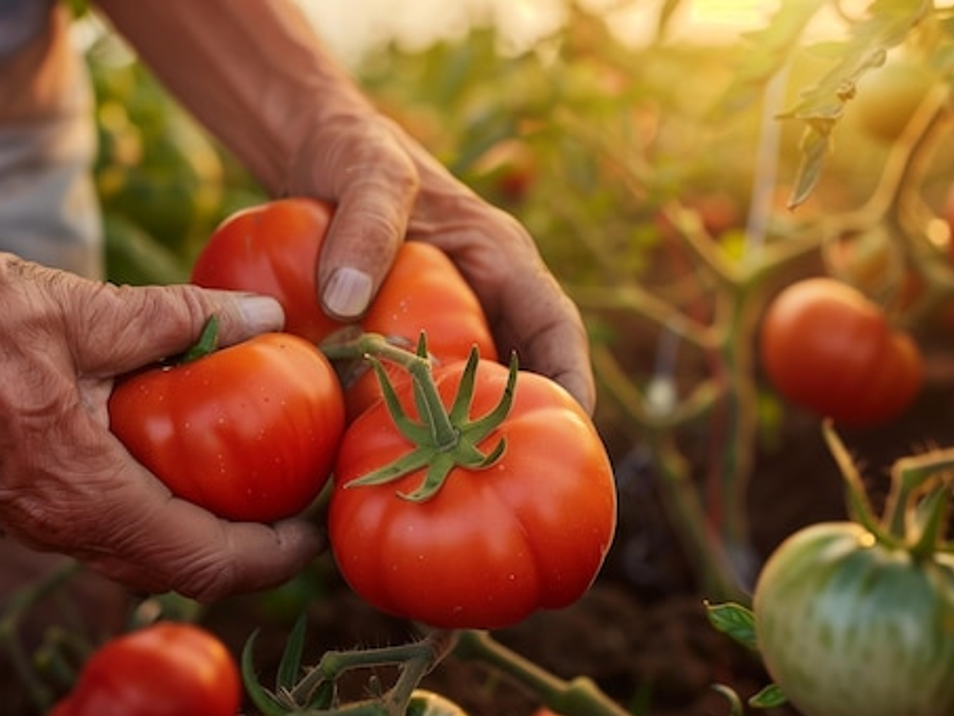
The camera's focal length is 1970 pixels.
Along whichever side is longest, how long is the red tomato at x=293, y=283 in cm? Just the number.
9.5
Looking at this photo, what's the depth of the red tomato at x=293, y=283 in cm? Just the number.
61.9
